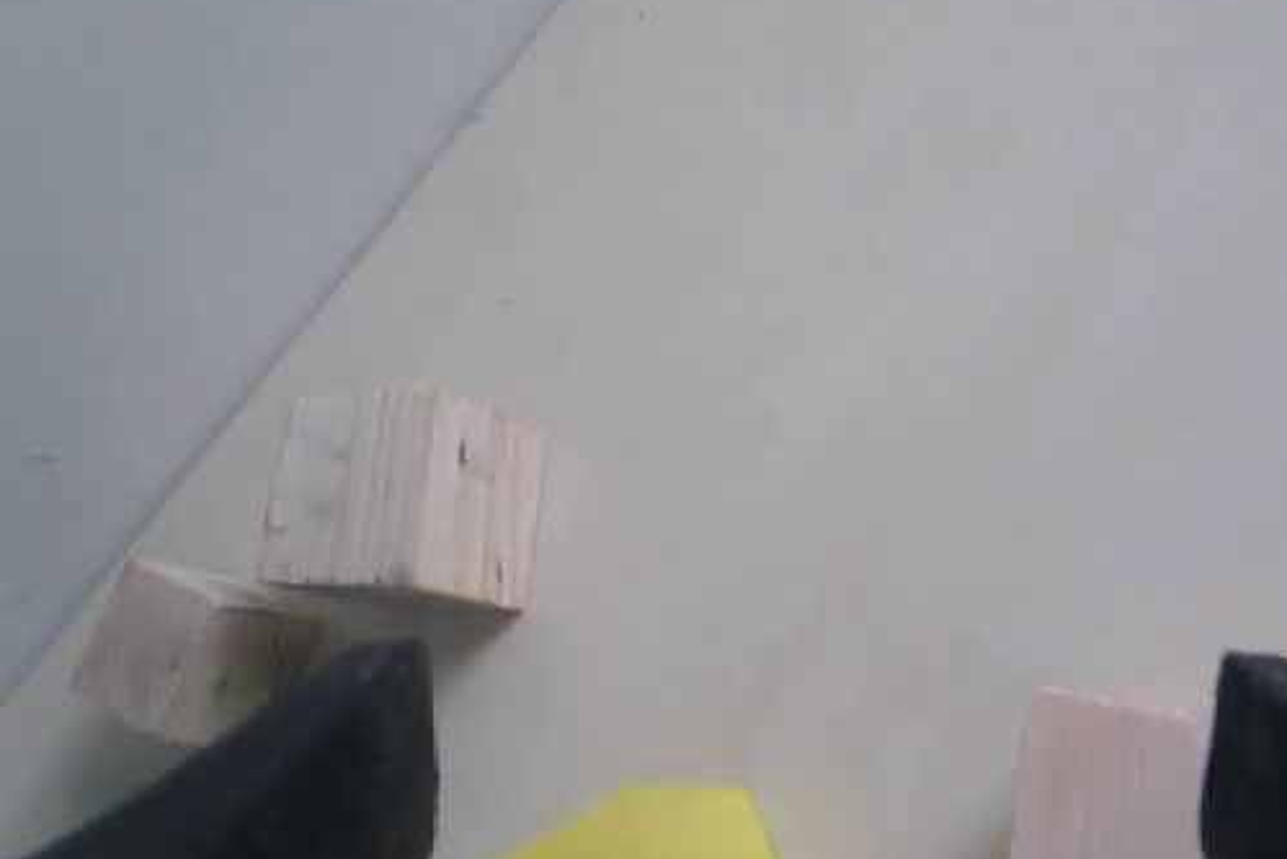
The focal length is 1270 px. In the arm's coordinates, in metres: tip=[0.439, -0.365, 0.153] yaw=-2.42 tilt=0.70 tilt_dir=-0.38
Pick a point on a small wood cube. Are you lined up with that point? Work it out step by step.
Small wood cube: at (408, 491)
Where the gripper would land if lowered straight down: (1044, 737)
Offset right in the image ≈ -0.165 m
Offset up in the image ≈ 0.058 m
Image right, in the arm's axes = (cos(yaw), sin(yaw)) = (cos(-2.42), sin(-2.42)) = (-0.751, -0.661)
Image up, in the arm's axes = (-sin(yaw), cos(yaw)) = (0.661, -0.751)
Move = offset right × image right + offset up × image up = -0.165 × (-0.751, -0.661) + 0.058 × (0.661, -0.751) = (0.162, 0.066) m
New position = tip + move = (0.439, -0.365) + (0.162, 0.066) = (0.601, -0.299) m
Distance to move = √(0.162² + 0.066²) = 0.175 m
Lined up (within 0.02 m)? 0.175 ≥ 0.02, so no
